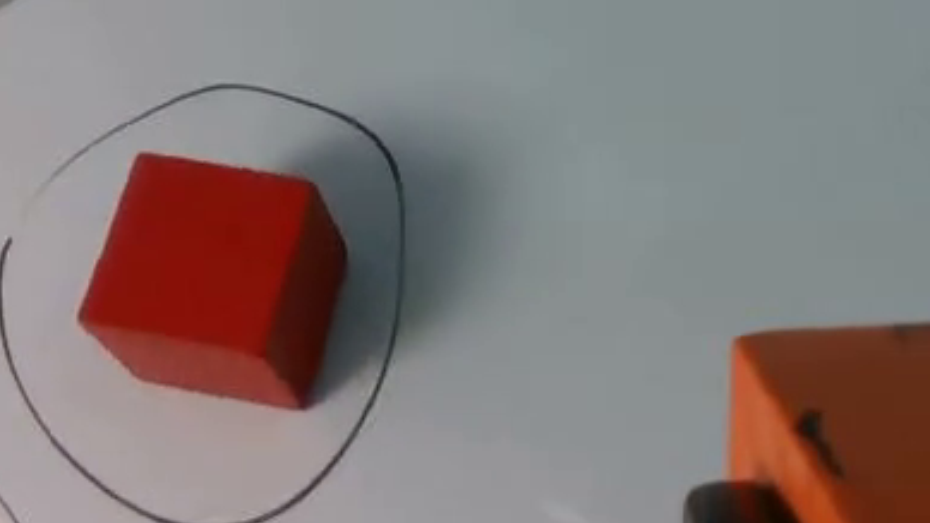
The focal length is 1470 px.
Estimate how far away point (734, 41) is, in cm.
45.8
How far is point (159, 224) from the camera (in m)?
0.378
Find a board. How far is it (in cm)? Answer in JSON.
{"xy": [717, 49], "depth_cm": 45.8}
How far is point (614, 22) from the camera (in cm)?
46.5
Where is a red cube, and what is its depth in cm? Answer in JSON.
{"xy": [216, 281], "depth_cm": 37.0}
